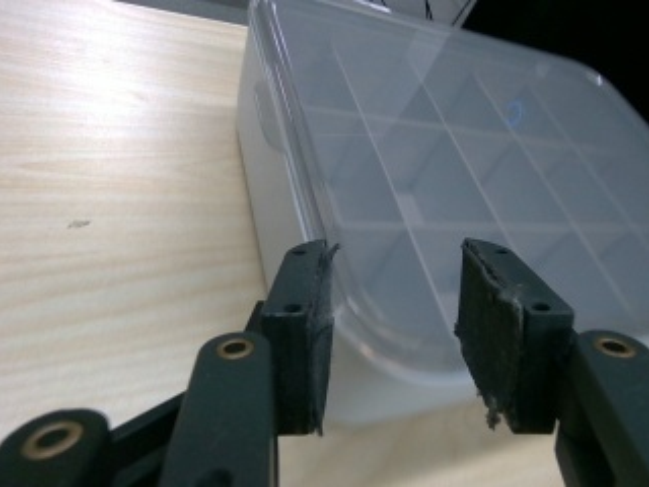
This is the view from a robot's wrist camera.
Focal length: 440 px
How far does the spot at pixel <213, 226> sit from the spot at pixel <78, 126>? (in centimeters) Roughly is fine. 9 centimeters
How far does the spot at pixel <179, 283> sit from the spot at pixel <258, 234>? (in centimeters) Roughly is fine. 5 centimeters
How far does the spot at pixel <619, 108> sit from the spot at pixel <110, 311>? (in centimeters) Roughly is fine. 39 centimeters
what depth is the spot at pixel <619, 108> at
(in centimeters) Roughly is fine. 34 centimeters
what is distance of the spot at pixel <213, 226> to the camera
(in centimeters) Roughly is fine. 24 centimeters
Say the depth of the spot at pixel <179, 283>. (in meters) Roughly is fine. 0.22 meters
